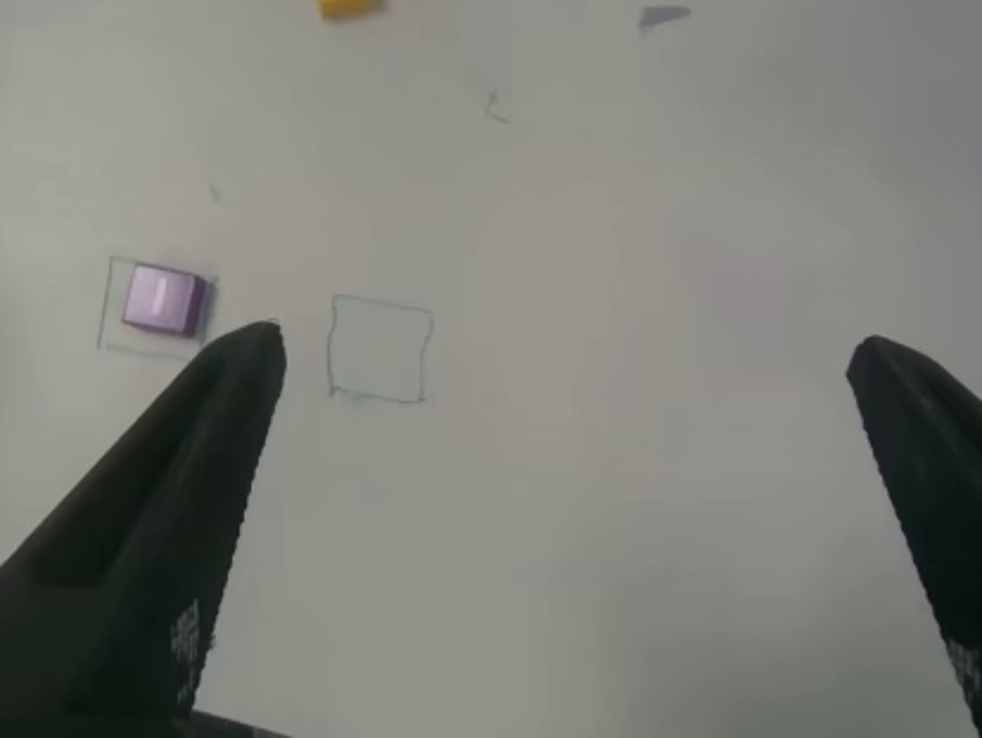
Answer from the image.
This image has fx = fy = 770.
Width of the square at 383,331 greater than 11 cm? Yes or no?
no
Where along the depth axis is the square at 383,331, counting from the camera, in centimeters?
approximately 38.6 cm
